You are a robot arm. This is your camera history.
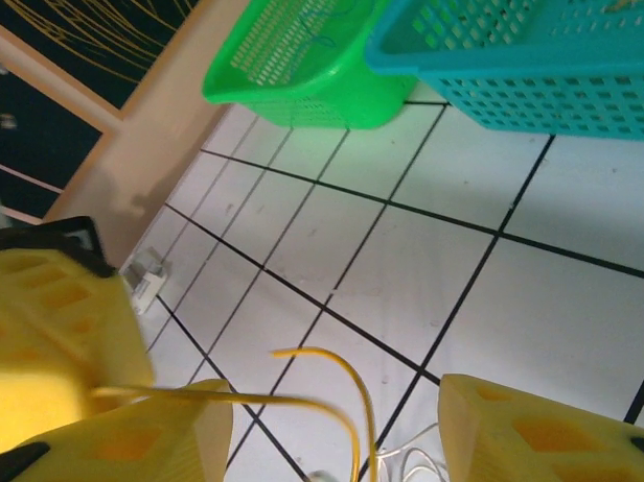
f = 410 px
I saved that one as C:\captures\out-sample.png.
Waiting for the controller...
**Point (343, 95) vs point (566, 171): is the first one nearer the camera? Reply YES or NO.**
NO

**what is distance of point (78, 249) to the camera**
~12.2 cm

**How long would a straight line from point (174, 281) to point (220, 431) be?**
~44.3 cm

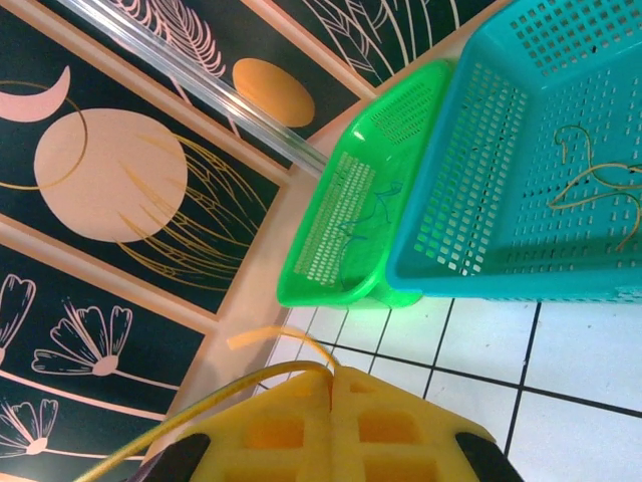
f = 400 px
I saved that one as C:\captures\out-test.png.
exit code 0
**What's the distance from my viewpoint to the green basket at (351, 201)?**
~69.7 cm

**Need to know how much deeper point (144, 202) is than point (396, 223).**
~32.9 cm

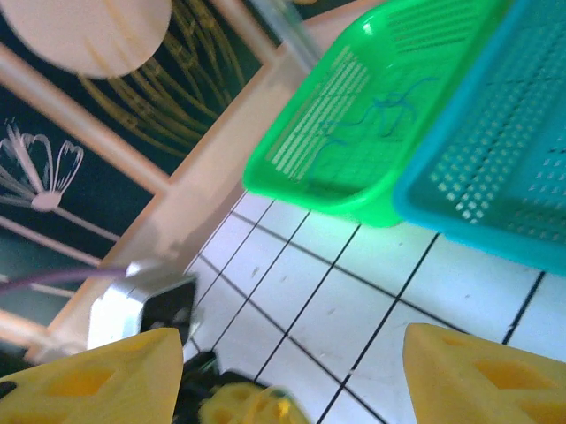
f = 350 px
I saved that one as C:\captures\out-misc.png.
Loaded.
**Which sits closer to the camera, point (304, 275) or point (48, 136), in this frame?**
point (304, 275)

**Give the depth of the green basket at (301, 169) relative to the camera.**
~55.7 cm

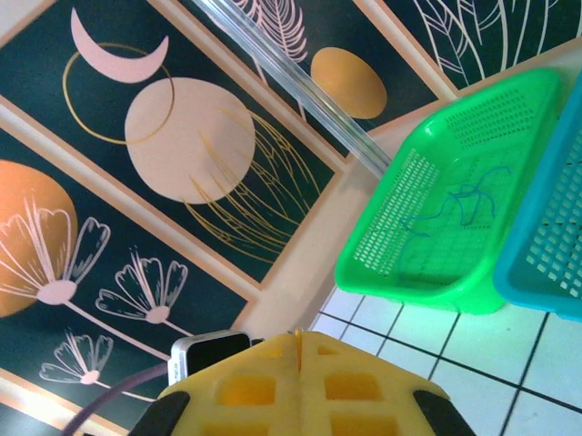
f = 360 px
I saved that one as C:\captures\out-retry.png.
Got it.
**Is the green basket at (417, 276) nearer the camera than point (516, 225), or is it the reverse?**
point (516, 225)

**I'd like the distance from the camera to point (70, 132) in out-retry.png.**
~62.4 cm

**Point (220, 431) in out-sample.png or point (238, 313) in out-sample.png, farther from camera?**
point (238, 313) in out-sample.png

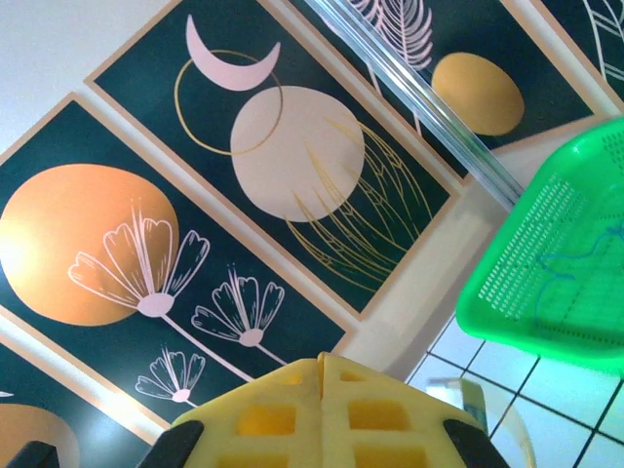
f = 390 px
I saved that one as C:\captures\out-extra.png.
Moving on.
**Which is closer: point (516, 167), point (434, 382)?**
point (434, 382)

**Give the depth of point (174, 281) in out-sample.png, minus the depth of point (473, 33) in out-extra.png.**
-8.9 cm

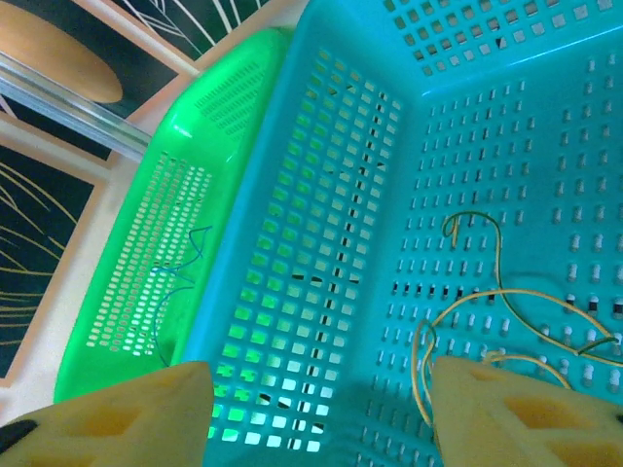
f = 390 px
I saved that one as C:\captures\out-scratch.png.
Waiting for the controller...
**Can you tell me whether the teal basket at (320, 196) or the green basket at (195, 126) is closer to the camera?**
the teal basket

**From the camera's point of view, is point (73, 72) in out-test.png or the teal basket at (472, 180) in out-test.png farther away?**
point (73, 72) in out-test.png

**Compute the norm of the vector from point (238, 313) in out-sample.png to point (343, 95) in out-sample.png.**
~21.8 cm

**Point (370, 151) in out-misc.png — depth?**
~50.5 cm

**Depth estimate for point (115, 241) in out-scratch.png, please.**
~44.0 cm

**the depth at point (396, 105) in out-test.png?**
~63.7 cm

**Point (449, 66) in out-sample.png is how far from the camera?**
~20.6 cm

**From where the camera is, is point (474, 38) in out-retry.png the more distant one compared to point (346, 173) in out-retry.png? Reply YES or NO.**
NO

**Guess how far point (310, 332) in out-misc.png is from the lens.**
~39.5 cm

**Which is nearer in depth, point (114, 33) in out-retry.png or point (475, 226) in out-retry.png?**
point (475, 226) in out-retry.png

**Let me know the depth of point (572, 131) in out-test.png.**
~40.7 cm

